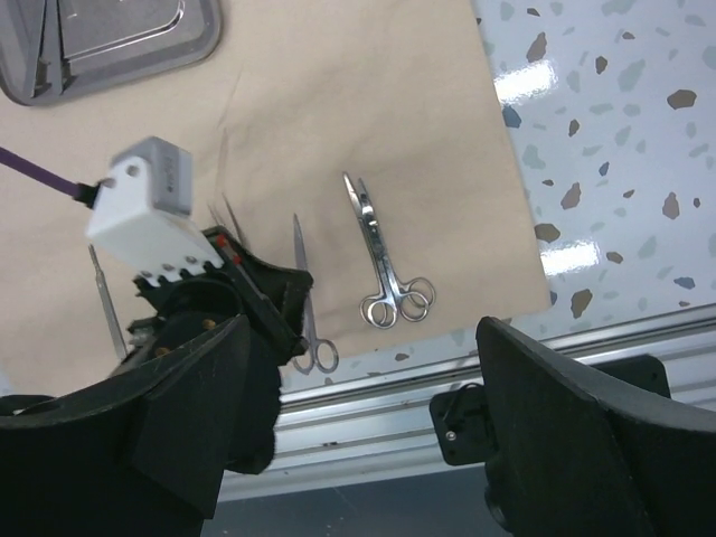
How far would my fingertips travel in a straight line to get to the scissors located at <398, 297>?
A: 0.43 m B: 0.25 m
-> B
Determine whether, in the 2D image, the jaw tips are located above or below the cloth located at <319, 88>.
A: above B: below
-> B
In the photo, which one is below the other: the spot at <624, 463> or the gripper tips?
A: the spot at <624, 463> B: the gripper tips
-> A
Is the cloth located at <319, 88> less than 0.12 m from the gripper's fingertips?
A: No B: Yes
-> A
